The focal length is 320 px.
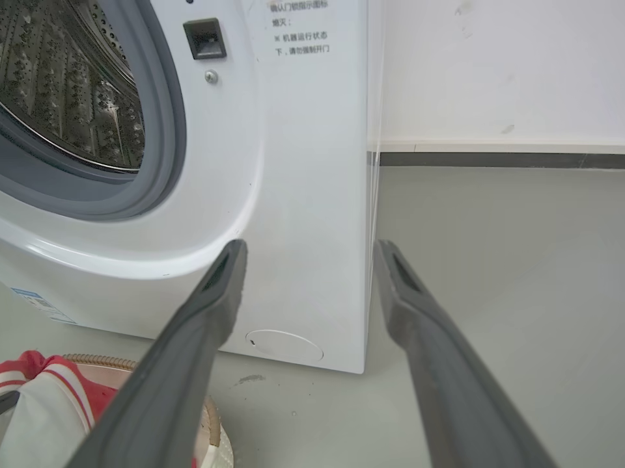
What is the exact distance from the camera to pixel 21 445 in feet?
0.762

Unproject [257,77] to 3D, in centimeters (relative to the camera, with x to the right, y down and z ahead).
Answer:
(-3.3, -9.3, 18.7)

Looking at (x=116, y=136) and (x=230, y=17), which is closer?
(x=230, y=17)

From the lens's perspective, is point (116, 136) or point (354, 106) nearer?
point (354, 106)

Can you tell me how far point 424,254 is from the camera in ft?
2.190

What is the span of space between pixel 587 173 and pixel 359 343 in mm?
762

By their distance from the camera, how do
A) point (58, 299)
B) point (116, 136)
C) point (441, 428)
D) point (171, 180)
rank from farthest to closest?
point (116, 136), point (58, 299), point (171, 180), point (441, 428)

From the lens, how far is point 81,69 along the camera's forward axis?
0.579 m

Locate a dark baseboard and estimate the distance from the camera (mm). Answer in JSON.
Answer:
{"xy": [521, 159], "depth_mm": 797}

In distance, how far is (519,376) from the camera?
479mm

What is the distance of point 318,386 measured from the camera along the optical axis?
0.506 metres

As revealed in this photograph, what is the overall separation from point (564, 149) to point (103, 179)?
3.075 feet

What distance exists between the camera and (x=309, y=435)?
459mm

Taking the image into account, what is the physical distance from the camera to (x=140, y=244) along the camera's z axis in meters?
0.375

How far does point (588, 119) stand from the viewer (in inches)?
27.63

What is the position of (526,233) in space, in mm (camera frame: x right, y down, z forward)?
(444, -2, 668)

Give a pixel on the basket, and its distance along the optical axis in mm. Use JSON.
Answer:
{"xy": [215, 429], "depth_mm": 326}

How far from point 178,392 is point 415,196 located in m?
0.795

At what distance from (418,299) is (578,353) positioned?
22.88 inches
